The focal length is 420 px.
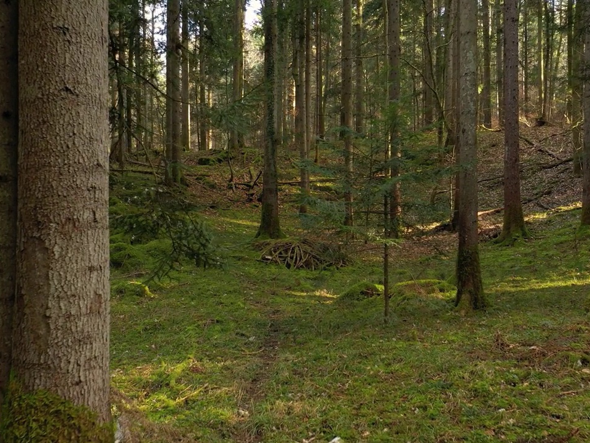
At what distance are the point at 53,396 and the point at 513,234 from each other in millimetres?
12635

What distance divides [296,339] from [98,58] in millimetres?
5099

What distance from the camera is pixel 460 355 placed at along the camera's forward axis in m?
5.07

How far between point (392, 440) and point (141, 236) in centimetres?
306

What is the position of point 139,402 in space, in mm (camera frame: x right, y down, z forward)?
(-1641, 1910, 4466)

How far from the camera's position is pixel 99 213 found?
2.45 metres

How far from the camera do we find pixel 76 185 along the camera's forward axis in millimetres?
2315

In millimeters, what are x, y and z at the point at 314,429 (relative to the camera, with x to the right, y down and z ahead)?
(187, 1936, 3902)

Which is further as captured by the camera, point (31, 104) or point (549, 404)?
point (549, 404)

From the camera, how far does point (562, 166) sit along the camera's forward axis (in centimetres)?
1881

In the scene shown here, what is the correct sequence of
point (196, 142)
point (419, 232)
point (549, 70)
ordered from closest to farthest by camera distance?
point (419, 232), point (549, 70), point (196, 142)

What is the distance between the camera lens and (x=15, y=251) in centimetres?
249

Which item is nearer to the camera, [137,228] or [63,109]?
[63,109]

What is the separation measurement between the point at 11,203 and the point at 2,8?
112 cm

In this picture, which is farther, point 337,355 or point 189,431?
point 337,355

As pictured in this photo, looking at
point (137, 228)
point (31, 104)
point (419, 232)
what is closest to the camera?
point (31, 104)

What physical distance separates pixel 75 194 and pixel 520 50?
121 feet

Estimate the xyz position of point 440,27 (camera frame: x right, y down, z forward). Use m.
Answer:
(8.75, -11.67, 25.12)

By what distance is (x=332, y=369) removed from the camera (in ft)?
17.3

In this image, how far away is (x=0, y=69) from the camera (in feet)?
8.04

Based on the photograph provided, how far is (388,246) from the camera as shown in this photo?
6.60 metres

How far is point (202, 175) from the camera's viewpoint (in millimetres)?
20068

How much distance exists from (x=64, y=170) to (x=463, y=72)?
6176mm
